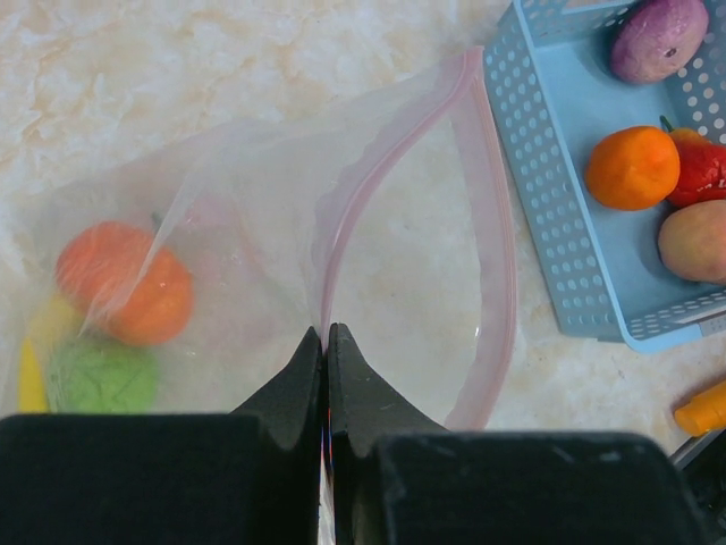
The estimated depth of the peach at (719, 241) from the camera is 42.1 cm.
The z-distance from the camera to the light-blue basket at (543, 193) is 41.9 cm.
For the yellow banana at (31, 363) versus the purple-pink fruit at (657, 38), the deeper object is the purple-pink fruit.
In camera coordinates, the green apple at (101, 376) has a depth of 34.3 cm.
